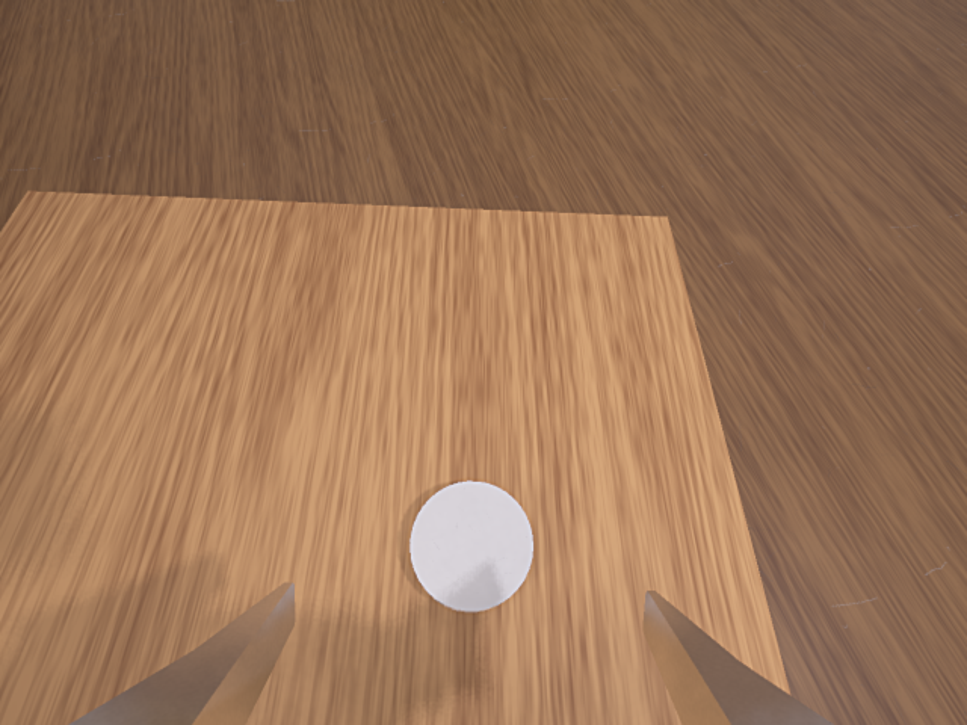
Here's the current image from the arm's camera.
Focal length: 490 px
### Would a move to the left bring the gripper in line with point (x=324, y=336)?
yes

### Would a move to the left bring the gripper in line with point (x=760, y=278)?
no

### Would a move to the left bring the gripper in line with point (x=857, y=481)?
no

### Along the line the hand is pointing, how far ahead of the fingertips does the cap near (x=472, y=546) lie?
about 6.8 centimeters

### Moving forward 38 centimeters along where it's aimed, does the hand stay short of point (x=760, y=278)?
no

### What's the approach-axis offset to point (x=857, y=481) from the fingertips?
about 10.5 centimeters

